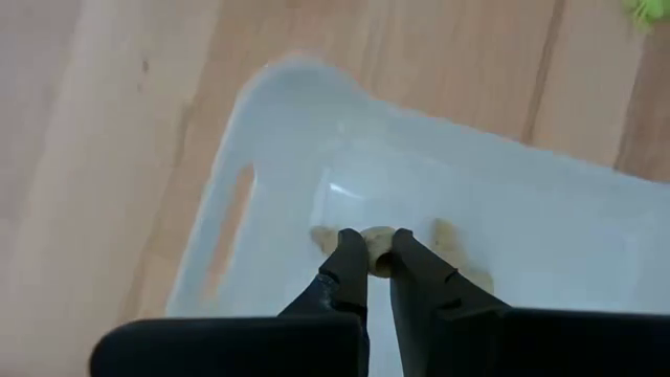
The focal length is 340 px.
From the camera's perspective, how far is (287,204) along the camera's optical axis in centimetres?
19.5

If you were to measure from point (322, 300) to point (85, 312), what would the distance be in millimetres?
219

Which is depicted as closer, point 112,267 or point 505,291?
point 505,291

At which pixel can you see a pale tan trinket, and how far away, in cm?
(379, 251), 9.1 cm

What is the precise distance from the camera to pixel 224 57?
207 millimetres

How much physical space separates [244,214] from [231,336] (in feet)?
0.554

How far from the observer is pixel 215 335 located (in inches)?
1.40

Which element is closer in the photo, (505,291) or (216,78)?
(505,291)

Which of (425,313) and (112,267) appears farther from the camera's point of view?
(112,267)

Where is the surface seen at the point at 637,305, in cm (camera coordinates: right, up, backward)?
(15.0, -5.7, -16.8)

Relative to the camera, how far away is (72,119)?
0.718ft

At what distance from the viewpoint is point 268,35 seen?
8.01 inches

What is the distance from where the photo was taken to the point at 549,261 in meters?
0.174

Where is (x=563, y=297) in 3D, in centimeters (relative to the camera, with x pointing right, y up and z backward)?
(11.6, -5.4, -17.2)

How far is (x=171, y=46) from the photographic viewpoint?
212 millimetres

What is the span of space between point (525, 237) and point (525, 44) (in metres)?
0.104

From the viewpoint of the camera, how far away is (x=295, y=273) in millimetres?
192

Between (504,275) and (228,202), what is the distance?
0.158 m
